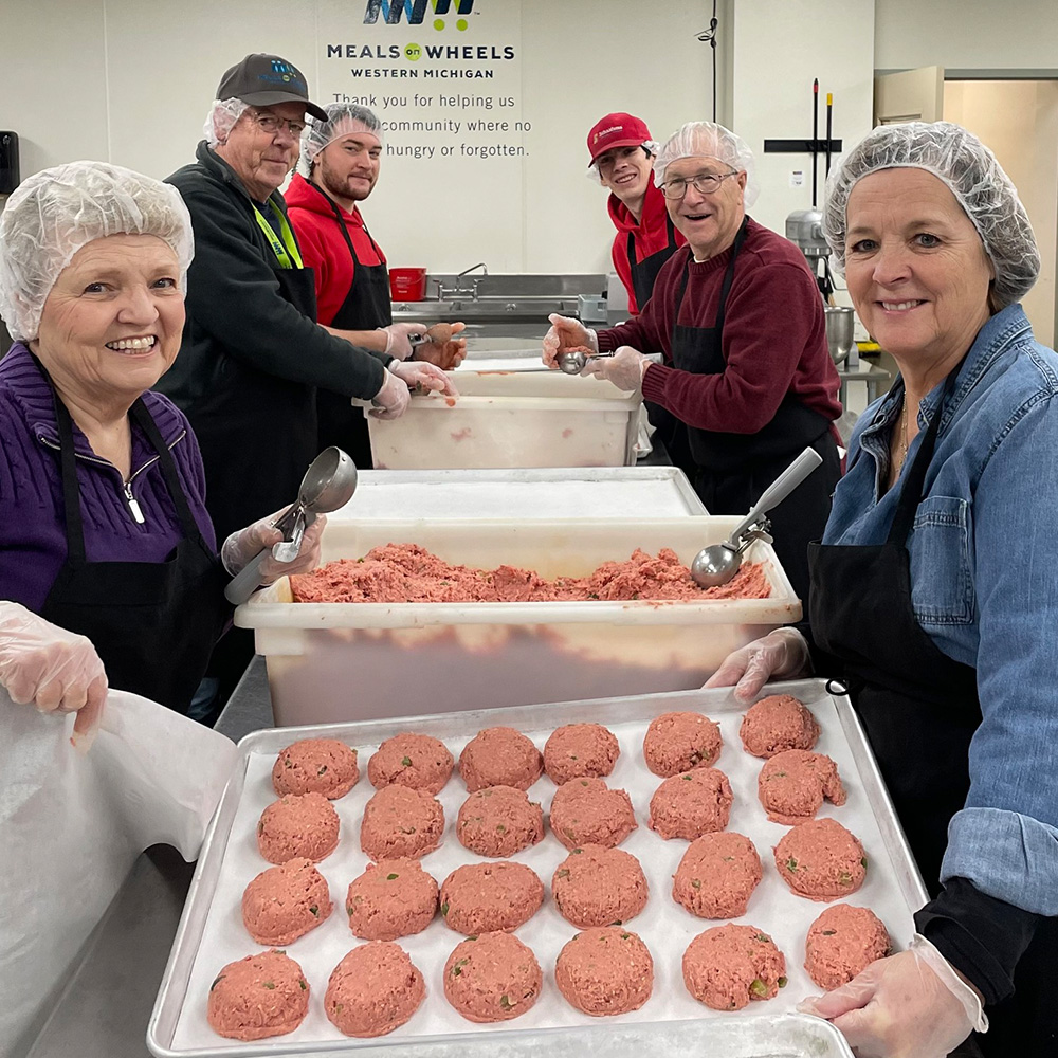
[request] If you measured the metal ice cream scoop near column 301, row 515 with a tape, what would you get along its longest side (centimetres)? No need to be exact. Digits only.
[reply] 25
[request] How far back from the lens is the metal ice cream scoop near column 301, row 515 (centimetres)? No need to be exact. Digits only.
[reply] 213
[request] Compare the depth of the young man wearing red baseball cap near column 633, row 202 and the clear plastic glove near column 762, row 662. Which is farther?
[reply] young man wearing red baseball cap
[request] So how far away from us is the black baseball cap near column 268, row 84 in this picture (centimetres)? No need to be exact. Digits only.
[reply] 296
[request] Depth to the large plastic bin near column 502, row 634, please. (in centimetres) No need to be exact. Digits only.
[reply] 212
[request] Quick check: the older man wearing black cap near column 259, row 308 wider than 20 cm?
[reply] yes
